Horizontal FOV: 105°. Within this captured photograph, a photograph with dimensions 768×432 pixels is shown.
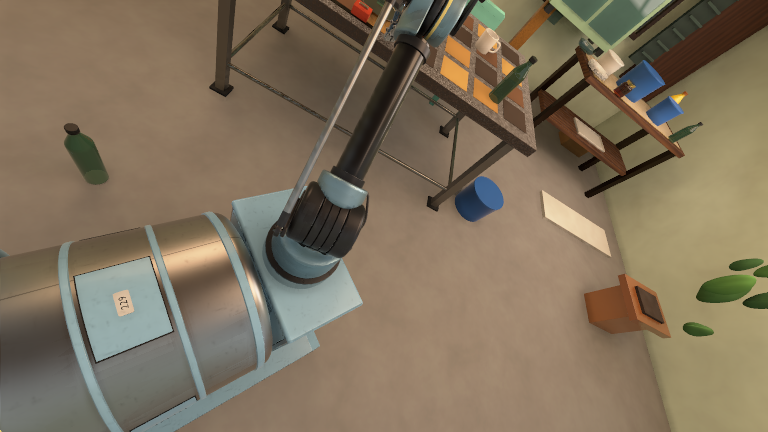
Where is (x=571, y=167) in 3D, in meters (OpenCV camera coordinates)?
(2.162, -0.559, 3.431)

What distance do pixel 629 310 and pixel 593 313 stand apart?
278 mm

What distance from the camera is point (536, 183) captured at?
2.872m

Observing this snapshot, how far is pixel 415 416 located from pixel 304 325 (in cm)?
96.7

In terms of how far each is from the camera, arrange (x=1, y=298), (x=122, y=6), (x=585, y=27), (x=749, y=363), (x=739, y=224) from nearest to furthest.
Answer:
1. (x=1, y=298)
2. (x=122, y=6)
3. (x=749, y=363)
4. (x=739, y=224)
5. (x=585, y=27)

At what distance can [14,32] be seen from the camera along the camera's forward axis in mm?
1280

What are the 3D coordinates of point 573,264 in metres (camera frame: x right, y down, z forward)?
(1.625, 0.416, 2.552)

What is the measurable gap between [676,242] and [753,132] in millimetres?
1095

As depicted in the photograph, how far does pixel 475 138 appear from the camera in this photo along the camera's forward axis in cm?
270.4

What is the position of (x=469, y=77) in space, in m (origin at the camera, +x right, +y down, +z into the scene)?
(0.415, -0.673, 1.445)

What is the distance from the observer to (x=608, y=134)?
151.68 inches

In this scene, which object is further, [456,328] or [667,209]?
[667,209]

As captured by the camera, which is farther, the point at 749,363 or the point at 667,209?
the point at 667,209

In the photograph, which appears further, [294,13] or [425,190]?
[294,13]

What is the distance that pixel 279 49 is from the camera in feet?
6.586

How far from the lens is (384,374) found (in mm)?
1384

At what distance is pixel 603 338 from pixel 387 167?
2.117 meters

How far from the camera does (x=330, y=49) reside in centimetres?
227.1

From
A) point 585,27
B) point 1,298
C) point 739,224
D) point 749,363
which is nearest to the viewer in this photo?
point 1,298

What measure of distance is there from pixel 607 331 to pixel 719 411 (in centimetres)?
74.3

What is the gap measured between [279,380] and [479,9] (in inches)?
93.85

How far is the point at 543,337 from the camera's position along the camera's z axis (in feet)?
6.522

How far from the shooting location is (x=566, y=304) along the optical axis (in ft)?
7.422
